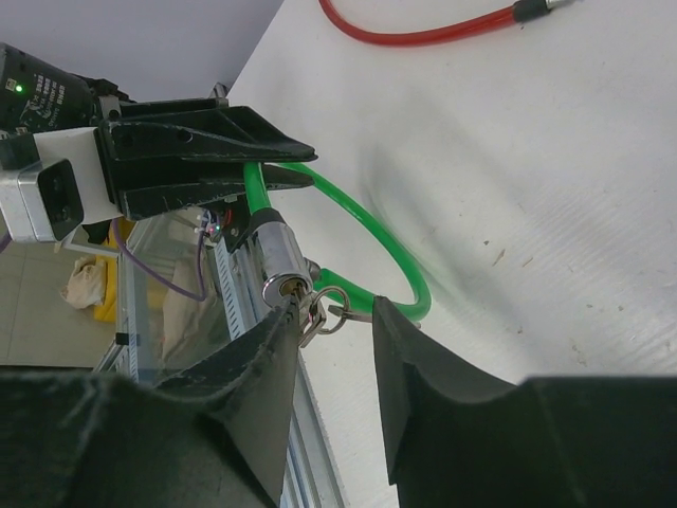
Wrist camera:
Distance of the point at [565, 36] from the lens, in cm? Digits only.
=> 30.8
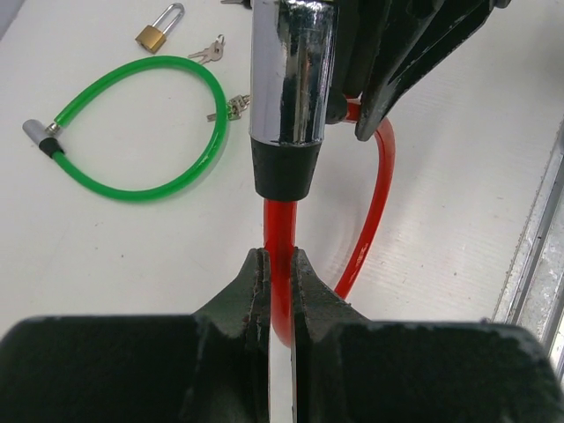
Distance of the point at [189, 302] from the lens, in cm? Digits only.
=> 35.4
